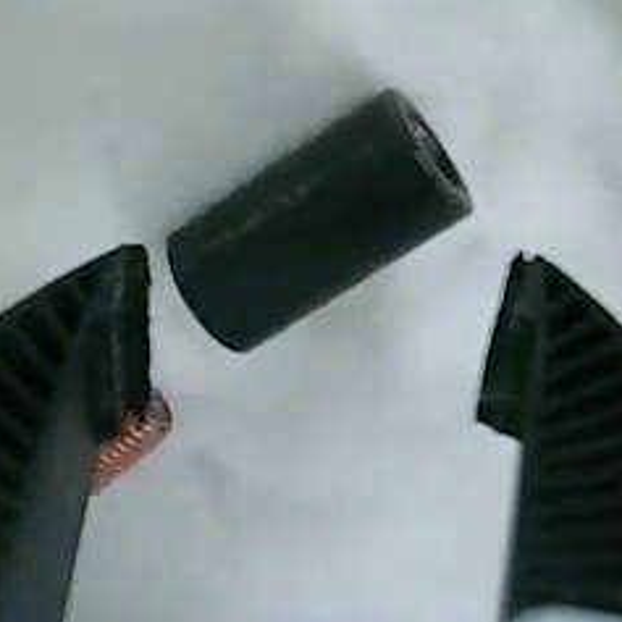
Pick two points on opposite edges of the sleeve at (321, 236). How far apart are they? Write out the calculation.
Real size ~ 1.8 cm
Edges: (275, 161), (353, 288)
Size in pixels = sqrt((353 - 275)**2 + (288 - 161)**2) = 149 px
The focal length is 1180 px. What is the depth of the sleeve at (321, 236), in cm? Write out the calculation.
Distance from the camera = focal length * real size / size in pixels = 1180 * 1.8 / 149 = 14.3 cm
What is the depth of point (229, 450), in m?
0.162
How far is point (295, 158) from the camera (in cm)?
14.0
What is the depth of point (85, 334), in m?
0.120
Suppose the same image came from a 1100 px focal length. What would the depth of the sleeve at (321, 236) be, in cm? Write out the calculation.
Distance from the camera = focal length * real size / size in pixels = 1100 * 1.8 / 149 = 13.3 cm
